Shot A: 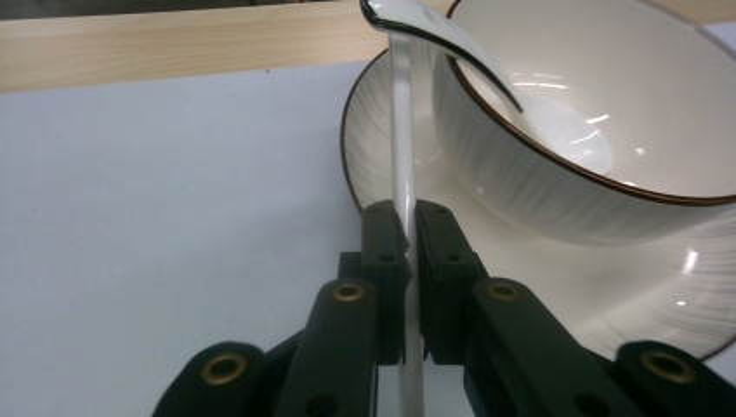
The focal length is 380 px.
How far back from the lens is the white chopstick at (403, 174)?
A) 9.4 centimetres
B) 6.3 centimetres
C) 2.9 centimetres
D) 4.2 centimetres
A

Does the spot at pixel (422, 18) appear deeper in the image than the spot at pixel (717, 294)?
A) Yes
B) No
B

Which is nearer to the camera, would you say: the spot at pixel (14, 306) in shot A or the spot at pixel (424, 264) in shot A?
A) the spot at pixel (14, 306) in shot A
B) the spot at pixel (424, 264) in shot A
B

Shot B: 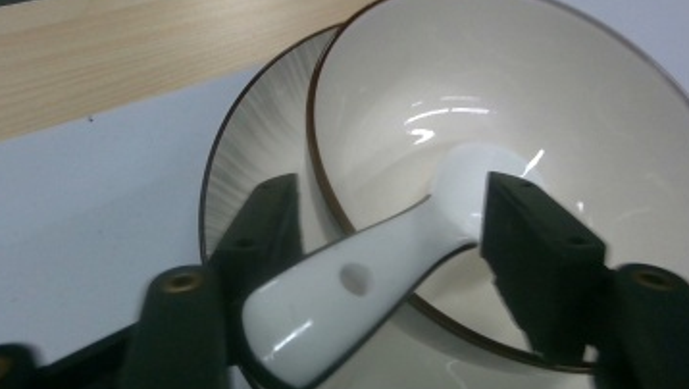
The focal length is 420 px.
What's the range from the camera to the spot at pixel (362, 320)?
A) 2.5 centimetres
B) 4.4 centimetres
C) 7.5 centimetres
C

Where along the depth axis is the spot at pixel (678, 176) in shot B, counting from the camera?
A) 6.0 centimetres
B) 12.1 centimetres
B

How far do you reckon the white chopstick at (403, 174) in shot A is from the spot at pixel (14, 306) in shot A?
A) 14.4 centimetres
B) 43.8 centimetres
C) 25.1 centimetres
A

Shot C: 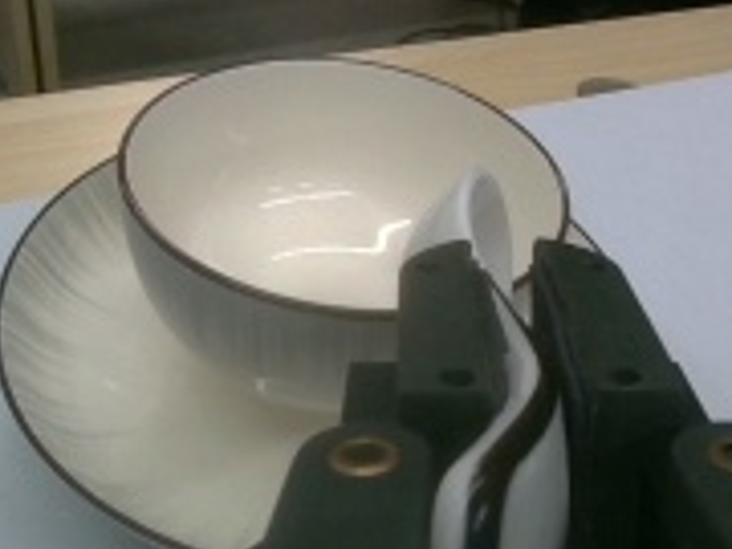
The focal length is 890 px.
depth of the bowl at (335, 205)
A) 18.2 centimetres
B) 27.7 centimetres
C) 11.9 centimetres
B

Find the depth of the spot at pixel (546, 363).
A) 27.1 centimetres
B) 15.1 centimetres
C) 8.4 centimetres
C

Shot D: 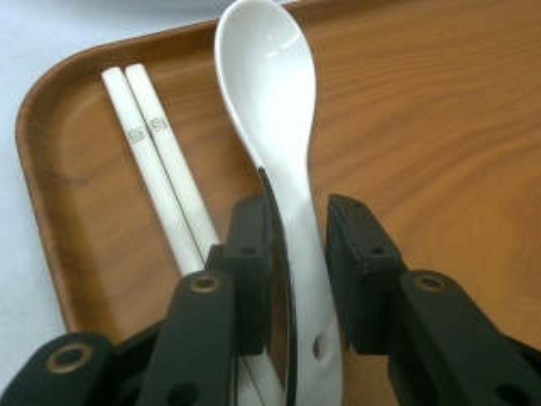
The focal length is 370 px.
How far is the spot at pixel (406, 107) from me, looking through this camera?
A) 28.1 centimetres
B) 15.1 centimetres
B

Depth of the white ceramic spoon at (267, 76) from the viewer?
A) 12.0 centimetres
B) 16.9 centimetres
A

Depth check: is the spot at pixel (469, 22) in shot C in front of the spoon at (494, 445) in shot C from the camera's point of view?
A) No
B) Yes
A

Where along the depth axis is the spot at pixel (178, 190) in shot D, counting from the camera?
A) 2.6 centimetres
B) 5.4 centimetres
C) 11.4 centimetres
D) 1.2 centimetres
C

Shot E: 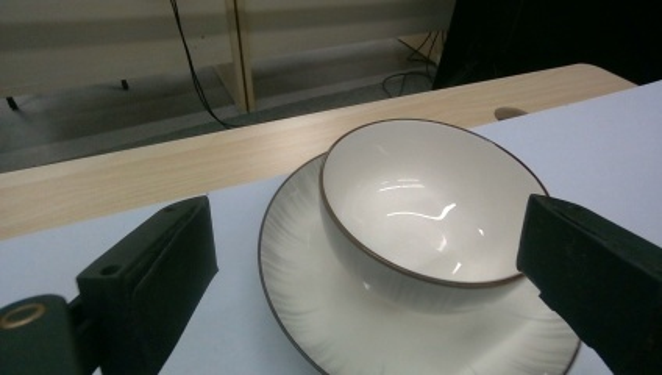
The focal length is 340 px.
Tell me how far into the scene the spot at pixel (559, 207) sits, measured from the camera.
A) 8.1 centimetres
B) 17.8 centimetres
A

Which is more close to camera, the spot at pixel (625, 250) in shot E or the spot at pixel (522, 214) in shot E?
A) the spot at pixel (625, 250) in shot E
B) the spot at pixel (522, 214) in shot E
A

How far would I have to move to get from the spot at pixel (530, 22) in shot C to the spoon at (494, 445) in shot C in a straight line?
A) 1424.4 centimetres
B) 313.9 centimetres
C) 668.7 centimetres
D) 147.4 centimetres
D

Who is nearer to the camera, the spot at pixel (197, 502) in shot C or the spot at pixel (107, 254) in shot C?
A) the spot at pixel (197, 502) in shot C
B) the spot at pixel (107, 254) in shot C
A

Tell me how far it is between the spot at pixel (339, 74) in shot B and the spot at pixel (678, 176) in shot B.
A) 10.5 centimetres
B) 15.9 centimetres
A

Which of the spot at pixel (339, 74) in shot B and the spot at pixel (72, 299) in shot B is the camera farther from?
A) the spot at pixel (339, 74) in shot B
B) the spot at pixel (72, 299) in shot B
B

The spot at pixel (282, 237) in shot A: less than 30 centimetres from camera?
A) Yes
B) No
A

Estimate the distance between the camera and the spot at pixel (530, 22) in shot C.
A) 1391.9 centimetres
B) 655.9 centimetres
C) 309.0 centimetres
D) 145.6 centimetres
D

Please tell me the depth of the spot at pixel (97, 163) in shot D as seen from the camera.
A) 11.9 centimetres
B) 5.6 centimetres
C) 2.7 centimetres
A

